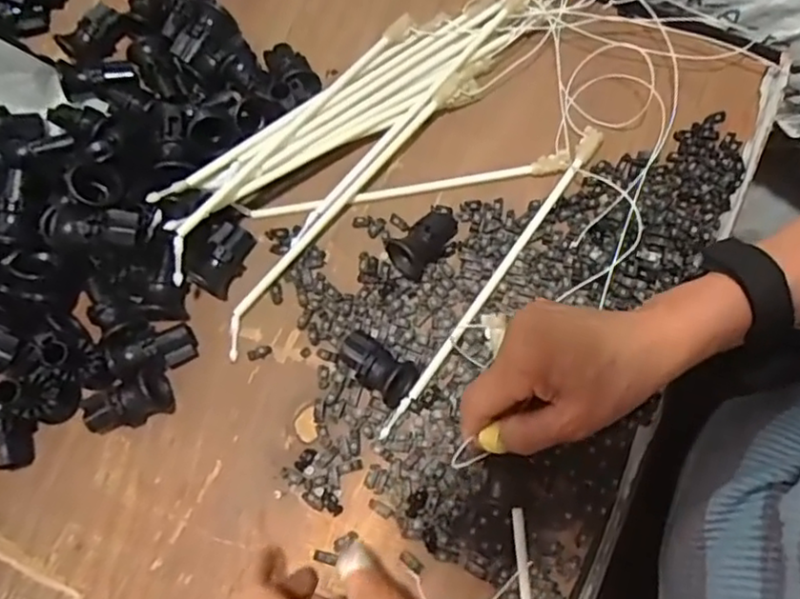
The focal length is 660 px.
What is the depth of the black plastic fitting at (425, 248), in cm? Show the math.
Endpoints: (393, 266), (457, 222)
Actual span ≈ 5.1 cm
Apparent span = √((457 - 393)² + (266 - 222)²) = 78 px
Depth = focal length × actual span / apparent span = 660 × 5.1 / 78 = 43.2 cm
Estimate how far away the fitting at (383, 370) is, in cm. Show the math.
Endpoints: (345, 339), (408, 392)
Actual span ≈ 5.1 cm
Apparent span = √((408 - 345)² + (392 - 339)²) = 82 px
Depth = focal length × actual span / apparent span = 660 × 5.1 / 82 = 41.0 cm
